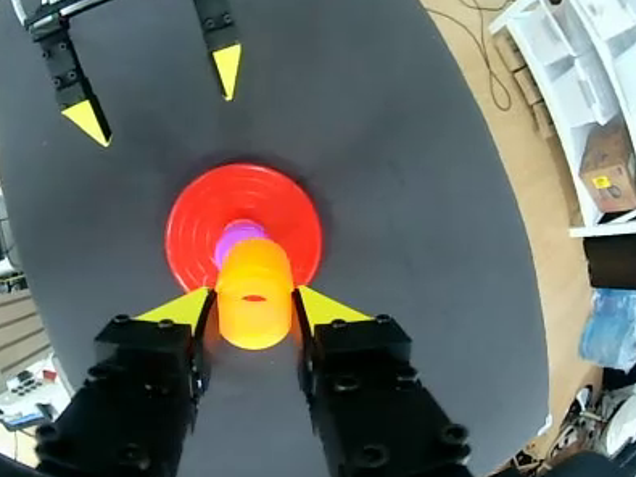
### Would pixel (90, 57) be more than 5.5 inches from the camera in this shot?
Yes.

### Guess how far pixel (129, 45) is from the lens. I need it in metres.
I'd estimate 0.329 metres.

